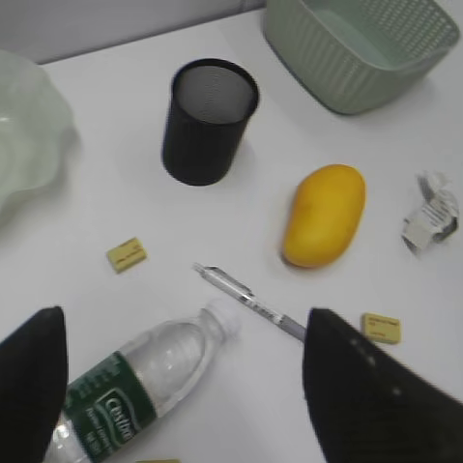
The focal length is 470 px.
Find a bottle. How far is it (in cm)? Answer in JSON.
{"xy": [146, 387], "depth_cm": 34.2}
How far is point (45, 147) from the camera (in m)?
0.455
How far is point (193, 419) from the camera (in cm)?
38.4
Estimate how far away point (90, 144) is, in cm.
50.1
